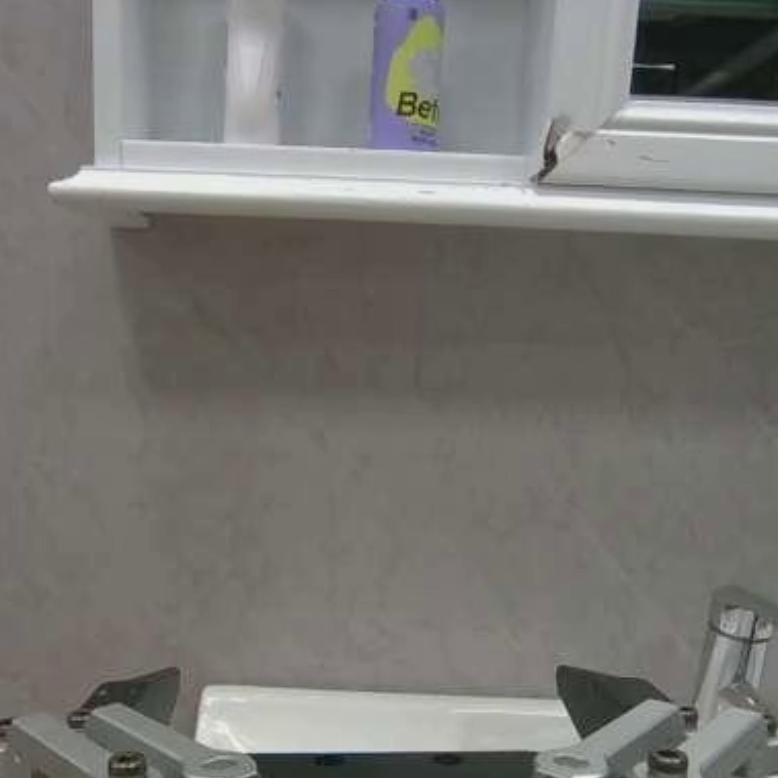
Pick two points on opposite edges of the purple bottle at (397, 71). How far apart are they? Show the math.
Actual size ≈ 4.2 cm
Opposite edges: (373, 70), (440, 73)
Apparent size = √((440 − 373)² + (73 − 70)²) = 67 px
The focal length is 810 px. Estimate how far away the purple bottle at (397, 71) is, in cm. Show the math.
Depth = focal length × actual size ÷ apparent size = 810 × 4.2 ÷ 67 = 50.8 cm
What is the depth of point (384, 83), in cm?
49.5
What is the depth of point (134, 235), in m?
0.598
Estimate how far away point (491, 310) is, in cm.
60.2
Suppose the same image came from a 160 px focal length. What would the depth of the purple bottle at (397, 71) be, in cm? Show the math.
Depth = focal length × actual size ÷ apparent size = 160 × 4.2 ÷ 67 = 10.0 cm
